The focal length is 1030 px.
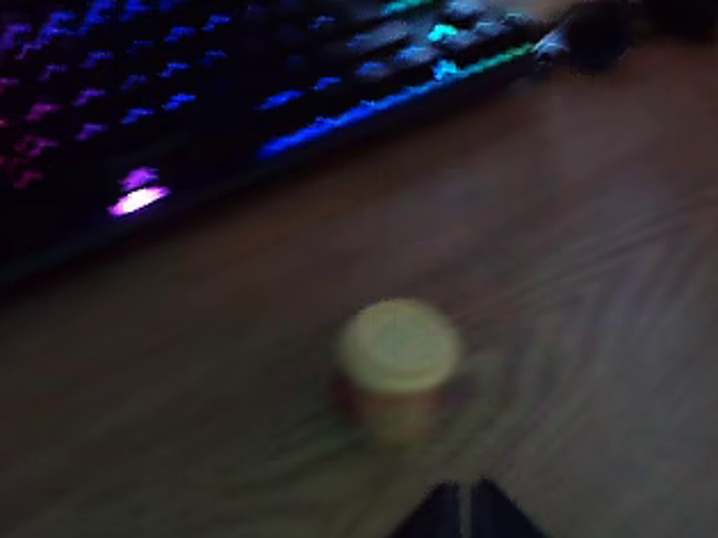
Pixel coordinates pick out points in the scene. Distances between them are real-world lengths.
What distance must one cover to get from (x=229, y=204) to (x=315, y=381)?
0.103m

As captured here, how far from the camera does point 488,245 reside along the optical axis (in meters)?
0.421

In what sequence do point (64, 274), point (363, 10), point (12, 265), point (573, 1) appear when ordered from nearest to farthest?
point (12, 265)
point (64, 274)
point (363, 10)
point (573, 1)

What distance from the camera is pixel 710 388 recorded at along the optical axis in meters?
0.370

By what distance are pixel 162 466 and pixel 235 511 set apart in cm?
2.9

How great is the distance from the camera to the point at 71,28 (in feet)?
1.422

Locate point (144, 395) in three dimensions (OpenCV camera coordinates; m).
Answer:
(-0.072, 0.043, 0.353)

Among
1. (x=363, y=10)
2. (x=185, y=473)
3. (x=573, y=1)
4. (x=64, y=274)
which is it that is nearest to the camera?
(x=185, y=473)

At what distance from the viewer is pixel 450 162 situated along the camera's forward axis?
0.460 m

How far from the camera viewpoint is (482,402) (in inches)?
14.11

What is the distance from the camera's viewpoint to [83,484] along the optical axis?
0.326 meters

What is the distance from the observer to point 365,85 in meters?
0.438

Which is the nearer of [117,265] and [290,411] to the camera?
[290,411]

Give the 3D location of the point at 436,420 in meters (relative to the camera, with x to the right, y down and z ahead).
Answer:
(0.027, 0.052, 0.351)

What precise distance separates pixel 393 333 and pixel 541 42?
0.242 metres

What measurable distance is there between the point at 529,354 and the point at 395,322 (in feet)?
0.239

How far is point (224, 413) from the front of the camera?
1.145 feet

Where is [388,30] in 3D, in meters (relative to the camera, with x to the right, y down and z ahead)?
(0.014, -0.108, 0.467)

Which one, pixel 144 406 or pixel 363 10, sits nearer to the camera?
pixel 144 406

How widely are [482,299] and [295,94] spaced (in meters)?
0.115

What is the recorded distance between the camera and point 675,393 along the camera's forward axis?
1.203 ft

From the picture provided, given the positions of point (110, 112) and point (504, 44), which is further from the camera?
point (504, 44)

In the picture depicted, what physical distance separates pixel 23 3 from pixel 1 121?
7.6cm
